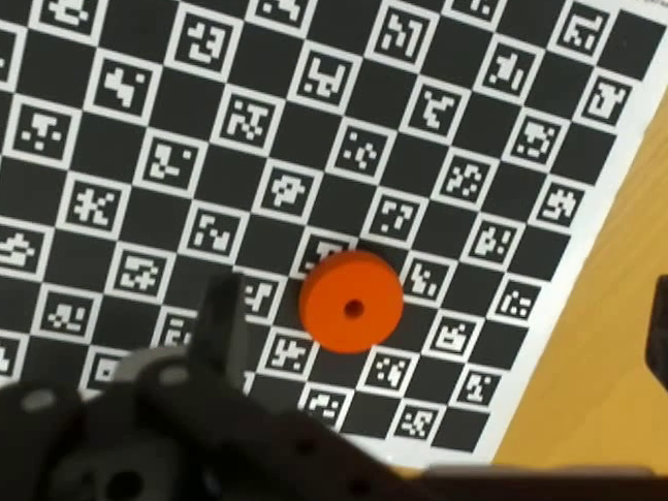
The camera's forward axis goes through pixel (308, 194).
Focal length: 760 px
Prompt: With axes x right, y up, z backward, give the vector in cm that goes from the camera to the orange disc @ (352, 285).
Response: (1.5, -3.1, -26.0)

